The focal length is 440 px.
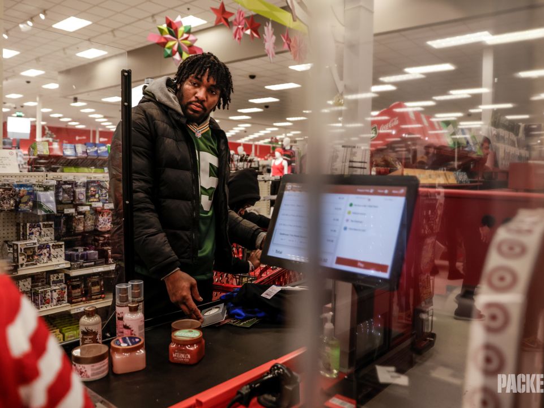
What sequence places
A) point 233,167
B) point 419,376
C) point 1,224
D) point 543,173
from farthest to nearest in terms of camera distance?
point 233,167
point 1,224
point 419,376
point 543,173

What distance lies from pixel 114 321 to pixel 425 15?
4.82 metres

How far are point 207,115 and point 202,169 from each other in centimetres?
22

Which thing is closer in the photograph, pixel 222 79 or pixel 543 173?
pixel 543 173

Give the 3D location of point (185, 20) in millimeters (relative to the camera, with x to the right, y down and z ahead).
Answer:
(-1370, -2898, 6896)

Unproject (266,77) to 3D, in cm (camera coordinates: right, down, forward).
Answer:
(-13, -276, 957)

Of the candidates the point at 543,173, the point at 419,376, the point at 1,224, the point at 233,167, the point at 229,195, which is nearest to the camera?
the point at 543,173

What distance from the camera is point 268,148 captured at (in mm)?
27202

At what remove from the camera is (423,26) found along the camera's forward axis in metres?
4.93

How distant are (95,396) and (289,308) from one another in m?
0.53

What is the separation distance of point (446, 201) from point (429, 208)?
47 mm

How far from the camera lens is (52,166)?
13.7 ft

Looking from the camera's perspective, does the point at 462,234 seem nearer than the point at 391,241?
No

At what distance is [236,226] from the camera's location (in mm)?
1888

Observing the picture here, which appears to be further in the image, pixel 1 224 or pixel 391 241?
pixel 1 224

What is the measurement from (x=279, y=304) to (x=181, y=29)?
3723mm

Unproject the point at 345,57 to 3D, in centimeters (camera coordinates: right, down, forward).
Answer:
(10, -20, 60)

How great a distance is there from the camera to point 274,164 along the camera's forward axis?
736 cm

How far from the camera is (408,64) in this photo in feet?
21.4

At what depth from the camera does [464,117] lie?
815mm

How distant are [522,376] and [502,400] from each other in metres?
0.05

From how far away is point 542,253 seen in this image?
25.6 inches

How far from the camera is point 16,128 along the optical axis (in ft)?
24.9
